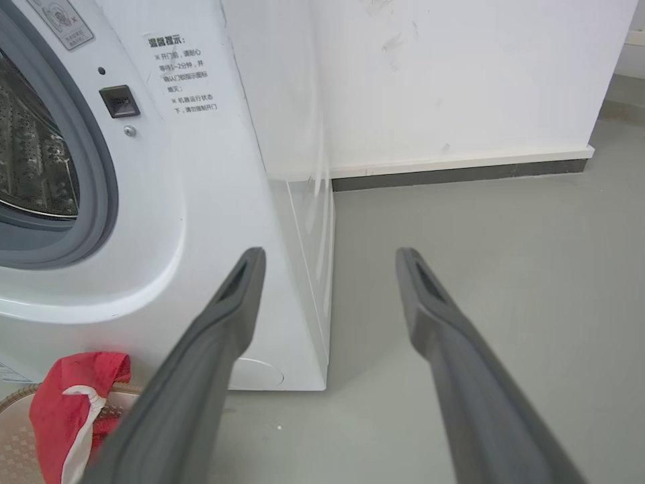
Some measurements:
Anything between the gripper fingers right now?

No, nothing

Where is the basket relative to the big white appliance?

The basket is on the floor in front of the white appliance.

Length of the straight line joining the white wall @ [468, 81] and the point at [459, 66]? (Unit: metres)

0.040

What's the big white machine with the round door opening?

A front-loading washing machine

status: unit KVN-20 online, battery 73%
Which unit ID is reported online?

KVN-20

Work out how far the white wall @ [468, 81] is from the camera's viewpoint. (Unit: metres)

0.746

